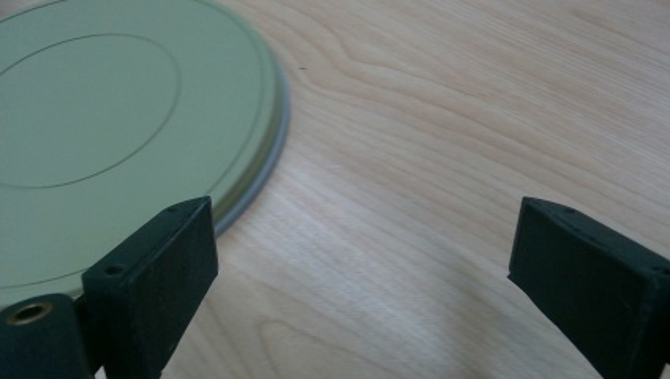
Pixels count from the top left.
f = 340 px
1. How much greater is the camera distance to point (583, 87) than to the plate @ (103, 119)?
0.9 in
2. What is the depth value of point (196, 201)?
3.3 in
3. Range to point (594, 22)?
7.2 in
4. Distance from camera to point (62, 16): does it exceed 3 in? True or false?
true
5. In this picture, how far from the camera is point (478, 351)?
4.2 in
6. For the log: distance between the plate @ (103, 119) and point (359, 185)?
4.2 in
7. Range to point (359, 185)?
5.3 in
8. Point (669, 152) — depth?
5.5 in
